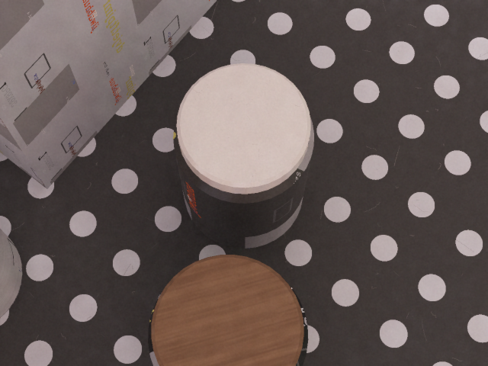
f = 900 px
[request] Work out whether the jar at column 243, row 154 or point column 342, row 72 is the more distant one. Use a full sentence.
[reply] Comparing the jar at column 243, row 154 with point column 342, row 72, the object at greater depth is point column 342, row 72.
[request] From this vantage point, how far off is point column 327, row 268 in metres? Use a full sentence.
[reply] Looking through the camera, point column 327, row 268 is about 0.596 metres away.
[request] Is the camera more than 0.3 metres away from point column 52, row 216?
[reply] Yes.
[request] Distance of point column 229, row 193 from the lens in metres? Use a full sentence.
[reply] The image puts point column 229, row 193 at a depth of 0.498 metres.
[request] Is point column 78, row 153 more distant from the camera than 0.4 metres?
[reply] Yes.
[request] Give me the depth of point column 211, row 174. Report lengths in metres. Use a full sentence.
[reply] Along the camera's viewing axis, point column 211, row 174 is 0.484 metres out.
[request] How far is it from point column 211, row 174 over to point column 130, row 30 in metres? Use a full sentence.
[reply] The segment joining point column 211, row 174 and point column 130, row 30 has a length of 0.134 metres.
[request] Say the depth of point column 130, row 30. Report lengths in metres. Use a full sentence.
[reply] Point column 130, row 30 appears at a camera distance of 0.566 metres.
